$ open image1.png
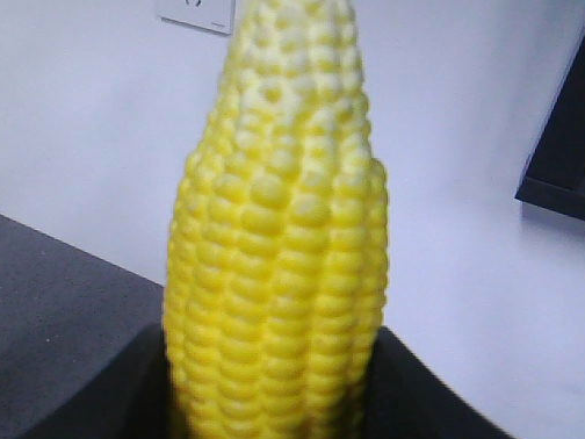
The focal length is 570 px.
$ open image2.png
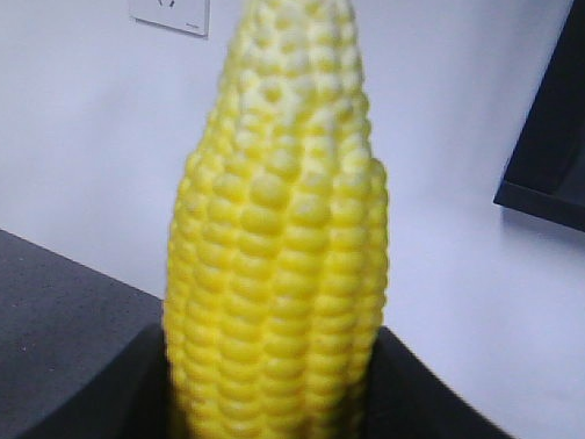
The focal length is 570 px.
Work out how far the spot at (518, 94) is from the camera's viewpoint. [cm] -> 48.7
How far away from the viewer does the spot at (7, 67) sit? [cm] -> 70.7
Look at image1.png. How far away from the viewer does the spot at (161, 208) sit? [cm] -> 73.5
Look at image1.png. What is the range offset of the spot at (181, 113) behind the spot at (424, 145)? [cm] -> 10.2
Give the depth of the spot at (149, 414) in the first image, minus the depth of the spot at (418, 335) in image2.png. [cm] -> -53.3
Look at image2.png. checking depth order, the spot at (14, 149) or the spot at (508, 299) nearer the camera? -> spot at (508, 299)
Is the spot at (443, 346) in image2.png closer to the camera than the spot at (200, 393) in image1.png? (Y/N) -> N
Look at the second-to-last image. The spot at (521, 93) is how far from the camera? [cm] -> 50.4
